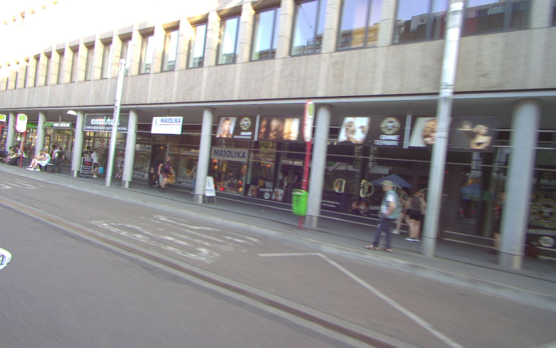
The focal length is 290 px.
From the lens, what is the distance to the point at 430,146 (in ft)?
25.2

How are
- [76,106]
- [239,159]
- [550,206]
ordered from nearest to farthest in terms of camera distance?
[550,206] → [239,159] → [76,106]

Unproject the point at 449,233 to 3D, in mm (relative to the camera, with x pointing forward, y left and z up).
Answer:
(10047, -5989, -1740)

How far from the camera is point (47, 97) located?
18.3m

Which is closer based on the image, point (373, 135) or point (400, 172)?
point (373, 135)

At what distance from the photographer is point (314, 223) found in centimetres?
914

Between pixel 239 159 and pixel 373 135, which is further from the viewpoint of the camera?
pixel 239 159

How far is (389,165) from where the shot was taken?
55.4 ft

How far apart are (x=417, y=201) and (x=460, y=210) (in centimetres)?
229

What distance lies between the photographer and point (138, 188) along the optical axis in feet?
50.5

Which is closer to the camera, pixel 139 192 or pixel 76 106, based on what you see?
pixel 139 192

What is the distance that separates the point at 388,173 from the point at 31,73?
979 inches

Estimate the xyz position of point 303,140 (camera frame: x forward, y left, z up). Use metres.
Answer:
(9.57, -0.81, 1.34)

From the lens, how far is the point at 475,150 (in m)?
7.18

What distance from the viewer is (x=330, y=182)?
1867cm

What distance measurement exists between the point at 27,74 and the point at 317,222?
23.2 meters

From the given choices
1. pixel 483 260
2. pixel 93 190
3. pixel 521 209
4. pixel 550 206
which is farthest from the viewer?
pixel 93 190

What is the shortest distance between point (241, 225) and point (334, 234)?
8.82 ft

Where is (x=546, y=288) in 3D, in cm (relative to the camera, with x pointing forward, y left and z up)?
(534, -500, -191)

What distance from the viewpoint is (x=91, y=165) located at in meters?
17.6

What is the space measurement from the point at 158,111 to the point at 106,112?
433 centimetres

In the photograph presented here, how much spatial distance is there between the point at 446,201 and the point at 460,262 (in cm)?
401

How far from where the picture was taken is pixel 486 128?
7119 mm
